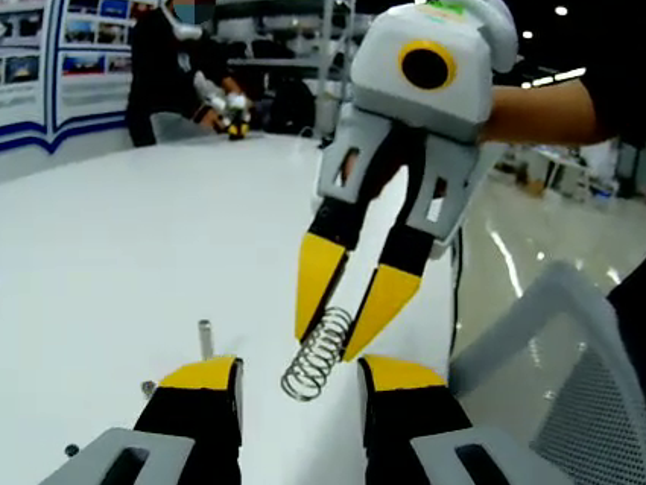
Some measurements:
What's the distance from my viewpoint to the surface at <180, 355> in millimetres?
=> 293
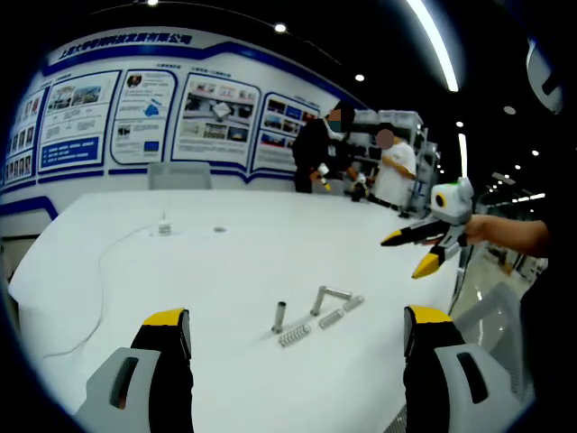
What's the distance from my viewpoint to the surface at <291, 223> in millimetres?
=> 735
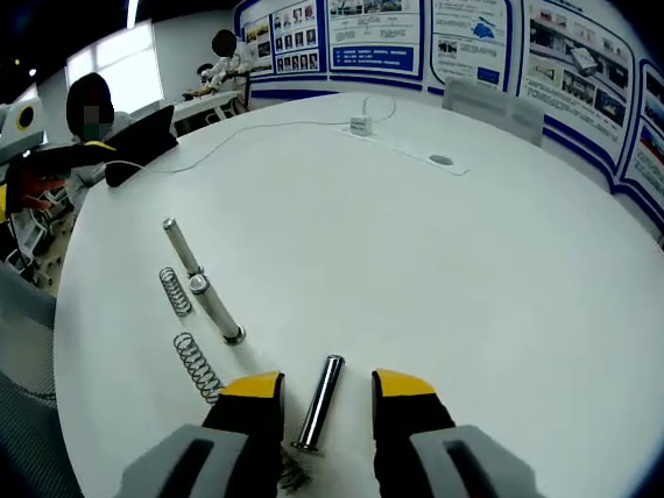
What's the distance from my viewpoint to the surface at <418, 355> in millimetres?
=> 137
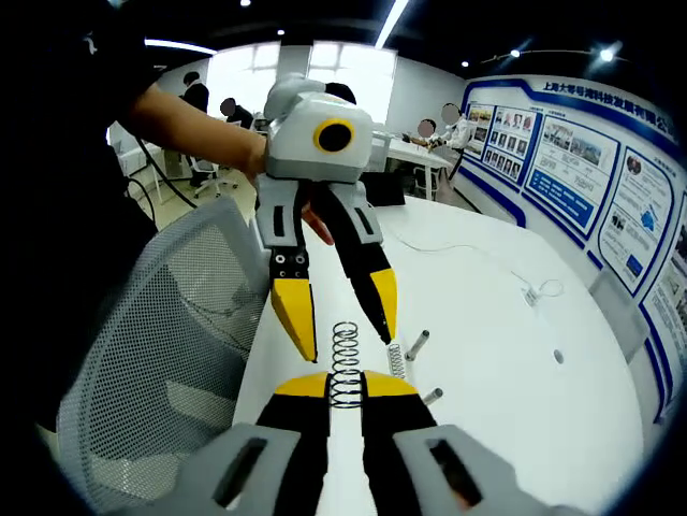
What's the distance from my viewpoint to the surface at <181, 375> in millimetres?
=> 194
